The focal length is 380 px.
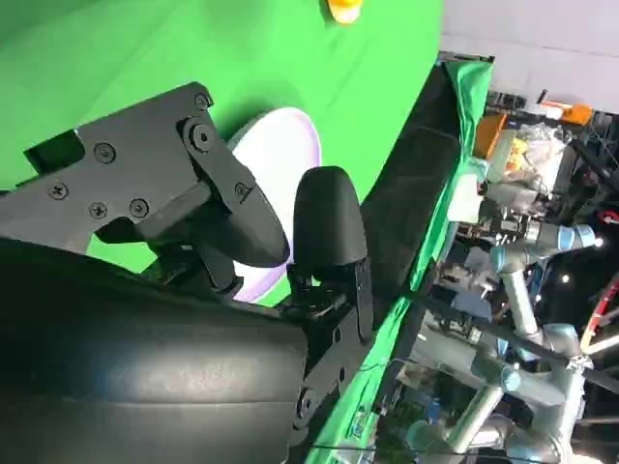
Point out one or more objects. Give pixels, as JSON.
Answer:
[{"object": "plate", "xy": [281, 145]}]

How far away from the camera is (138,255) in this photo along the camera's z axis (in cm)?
27.3

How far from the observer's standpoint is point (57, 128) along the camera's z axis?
0.628 feet

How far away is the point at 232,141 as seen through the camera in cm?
29.3
